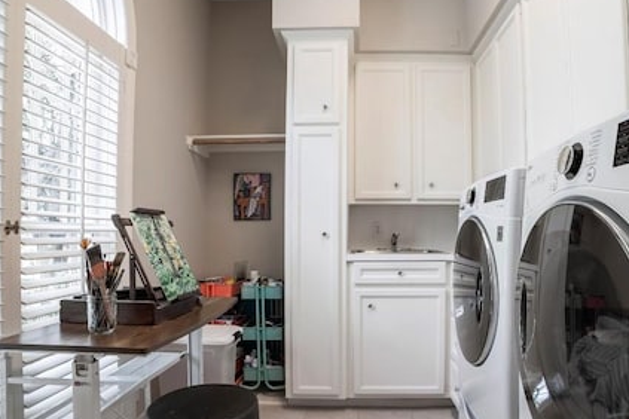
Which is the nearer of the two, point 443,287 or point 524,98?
point 524,98

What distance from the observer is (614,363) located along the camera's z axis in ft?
1.99

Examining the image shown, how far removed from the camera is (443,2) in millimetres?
2746

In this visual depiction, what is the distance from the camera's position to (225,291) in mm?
2530

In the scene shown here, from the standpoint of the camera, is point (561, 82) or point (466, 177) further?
point (466, 177)

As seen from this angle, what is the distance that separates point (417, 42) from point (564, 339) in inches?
97.5

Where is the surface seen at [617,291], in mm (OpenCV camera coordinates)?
(522, 142, 604)

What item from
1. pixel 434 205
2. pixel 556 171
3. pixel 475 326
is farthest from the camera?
pixel 434 205

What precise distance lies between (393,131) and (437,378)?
1.69 metres

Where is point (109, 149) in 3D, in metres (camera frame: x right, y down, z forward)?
(-0.95, -0.27, 1.87)

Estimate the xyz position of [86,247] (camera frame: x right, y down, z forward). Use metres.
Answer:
(-0.69, 0.12, 1.22)

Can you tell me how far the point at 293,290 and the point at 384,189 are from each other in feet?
3.18

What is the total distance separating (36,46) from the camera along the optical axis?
4.81ft

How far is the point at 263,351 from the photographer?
8.42 feet

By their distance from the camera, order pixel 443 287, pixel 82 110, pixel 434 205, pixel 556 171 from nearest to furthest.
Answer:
pixel 556 171, pixel 82 110, pixel 443 287, pixel 434 205

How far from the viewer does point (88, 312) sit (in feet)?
4.07

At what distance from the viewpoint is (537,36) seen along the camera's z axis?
1711 mm

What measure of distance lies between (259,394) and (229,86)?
7.65 ft

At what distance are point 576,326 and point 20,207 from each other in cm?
168

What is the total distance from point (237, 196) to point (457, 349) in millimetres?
2002

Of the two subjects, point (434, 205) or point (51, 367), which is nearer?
point (51, 367)

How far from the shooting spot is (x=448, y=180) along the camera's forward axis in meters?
2.65

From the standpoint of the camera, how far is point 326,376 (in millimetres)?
2338
